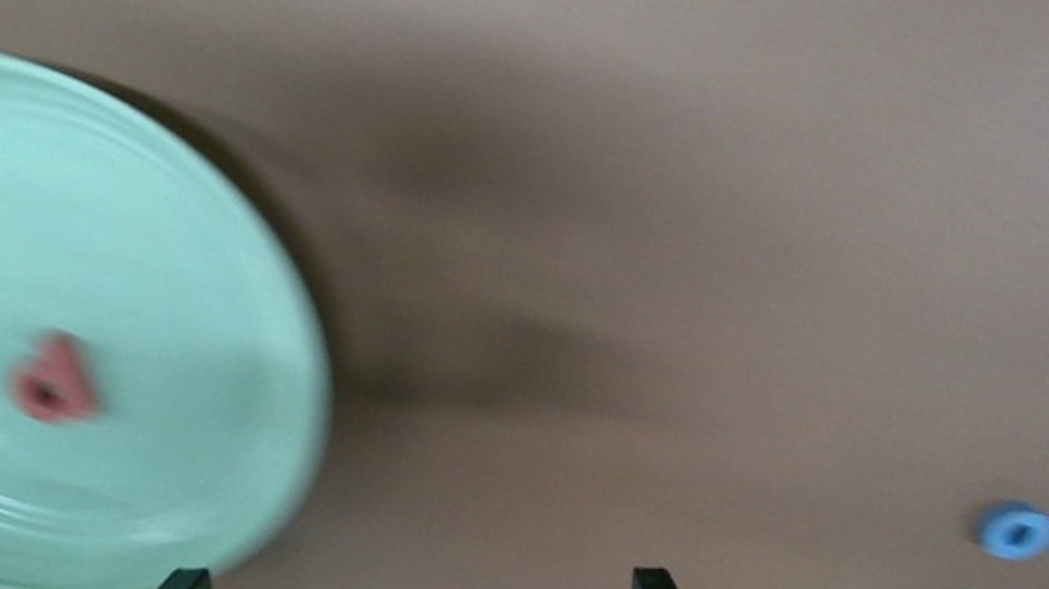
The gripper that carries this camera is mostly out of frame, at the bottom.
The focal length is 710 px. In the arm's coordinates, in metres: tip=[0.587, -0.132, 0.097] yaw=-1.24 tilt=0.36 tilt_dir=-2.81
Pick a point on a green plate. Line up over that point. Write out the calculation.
Green plate: at (46, 211)
Going straight down, the gripper lands at: (438, 360)
Gap right in the picture ~ -0.125 m
Gap up in the picture ~ 0.061 m
Picture right, in the arm's axes = (cos(yaw), sin(yaw)) = (cos(-1.24), sin(-1.24)) = (0.325, -0.946)
Picture up, in the arm's axes = (-sin(yaw), cos(yaw)) = (0.946, 0.325)
Move = gap right * picture right + gap up * picture up = -0.125 * (0.325, -0.946) + 0.061 * (0.946, 0.325) = (0.017, 0.138) m
Goal = tip + move = (0.587, -0.132) + (0.017, 0.138) = (0.604, 0.006) m
Length of the move = sqrt(0.017**2 + 0.138**2) = 0.139 m
Lined up before the move (within 0.02 m)? 0.139 >= 0.02, so no
